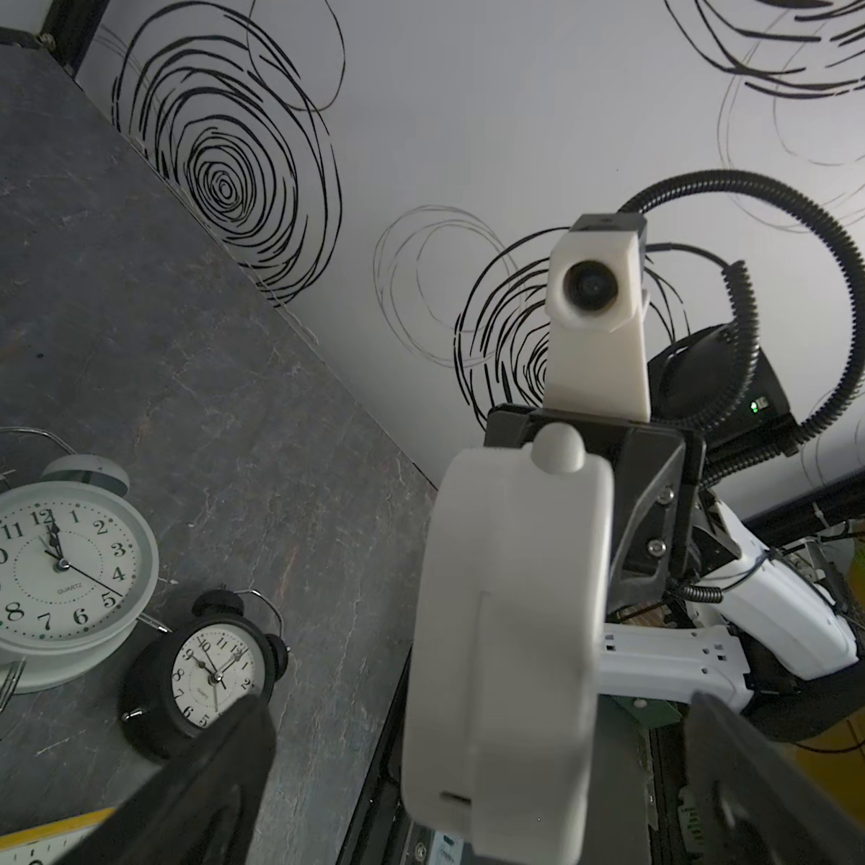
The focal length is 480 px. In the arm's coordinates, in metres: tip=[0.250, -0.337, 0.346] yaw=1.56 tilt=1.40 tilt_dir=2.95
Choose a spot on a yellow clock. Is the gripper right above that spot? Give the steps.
Yellow clock: pixel (60, 833)
Spot straight below the gripper: (478, 711)
Error right in the picture ≈ 0.007 m (as if seen from straight overhead; perspective puts the point's pixel left of the landing spot)
Error up in the picture ≈ 0.022 m (as if seen from straight overhead; perspective puts the point's pixel below the landing spot)
Picture right, in the arm's axes = (cos(yaw), sin(yaw)) = (cos(1.56), sin(1.56)) = (0.011, 1.000)
Picture up, in the arm's axes = (-sin(yaw), cos(yaw)) = (-1.000, 0.011)
Move = error right × picture right + error up × picture up = 0.007 × (0.011, 1.000) + 0.022 × (-1.000, 0.011) = (-0.022, 0.007) m
Goal = tip + move = (0.250, -0.337) + (-0.022, 0.007) = (0.228, -0.330) m
Length of the move = √((-0.022)² + 0.007²) = 0.023 m
Lined up (within 0.02 m)? 0.023 ≥ 0.02, so no
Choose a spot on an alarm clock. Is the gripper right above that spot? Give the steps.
Alarm clock: pixel (213, 662)
Spot straight below the gripper: (478, 711)
Error right in the picture ≈ 0.049 m (as if seen from straight overhead; perspective puts the point's pixel left of the landing spot)
Error up in the picture ≈ 0.123 m
Picture right, in the arm's axes = (cos(yaw), sin(yaw)) = (cos(1.56), sin(1.56)) = (0.011, 1.000)
Picture up, in the arm's axes = (-sin(yaw), cos(yaw)) = (-1.000, 0.011)
Move = error right × picture right + error up × picture up = 0.049 × (0.011, 1.000) + 0.123 × (-1.000, 0.011) = (-0.122, 0.050) m
Goal = tip + move = (0.250, -0.337) + (-0.122, 0.050) = (0.128, -0.287) m
Length of the move = √((-0.122)² + 0.050²) = 0.132 m
Lined up (within 0.02 m)? 0.132 ≥ 0.02, so no
